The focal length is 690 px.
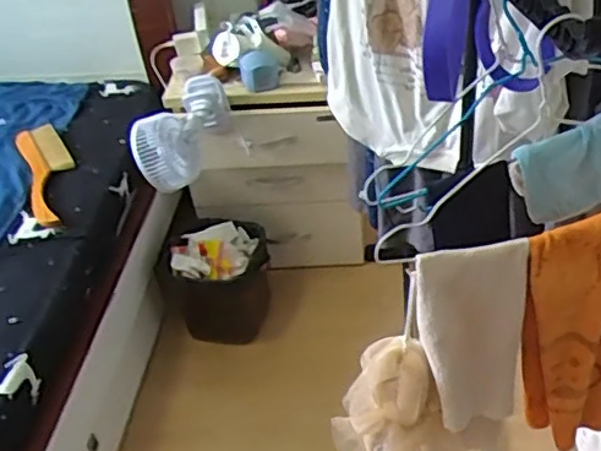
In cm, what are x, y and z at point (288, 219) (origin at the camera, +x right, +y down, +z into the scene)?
(-3.0, -1.5, 184.4)

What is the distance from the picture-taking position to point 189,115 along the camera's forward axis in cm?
147.3

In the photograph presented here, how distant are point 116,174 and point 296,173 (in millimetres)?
418

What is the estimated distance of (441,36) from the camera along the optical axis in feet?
2.173

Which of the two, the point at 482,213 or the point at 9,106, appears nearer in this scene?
the point at 482,213

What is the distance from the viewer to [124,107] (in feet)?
6.006

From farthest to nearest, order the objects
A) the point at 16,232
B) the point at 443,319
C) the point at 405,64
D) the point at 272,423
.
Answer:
the point at 272,423
the point at 16,232
the point at 405,64
the point at 443,319

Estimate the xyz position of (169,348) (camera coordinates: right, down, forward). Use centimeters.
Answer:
(-30.3, 28.8, 166.7)

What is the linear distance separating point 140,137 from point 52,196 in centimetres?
29.6

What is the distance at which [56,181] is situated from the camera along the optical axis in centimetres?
162.7

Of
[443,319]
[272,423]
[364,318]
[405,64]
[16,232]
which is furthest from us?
[364,318]

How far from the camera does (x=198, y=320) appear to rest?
5.689ft

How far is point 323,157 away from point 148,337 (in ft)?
1.913

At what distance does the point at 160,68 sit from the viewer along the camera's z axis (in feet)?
5.649

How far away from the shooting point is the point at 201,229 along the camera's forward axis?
69.54 inches

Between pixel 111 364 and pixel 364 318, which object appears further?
pixel 364 318

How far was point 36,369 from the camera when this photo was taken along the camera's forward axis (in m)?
1.271

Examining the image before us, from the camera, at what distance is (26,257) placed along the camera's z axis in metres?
1.424

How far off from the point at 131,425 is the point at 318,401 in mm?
432

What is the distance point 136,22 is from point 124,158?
0.752 metres

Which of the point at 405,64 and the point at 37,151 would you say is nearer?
the point at 405,64

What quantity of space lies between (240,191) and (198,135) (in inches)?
12.61

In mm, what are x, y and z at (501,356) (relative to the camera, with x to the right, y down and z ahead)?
(237, 155, 797)
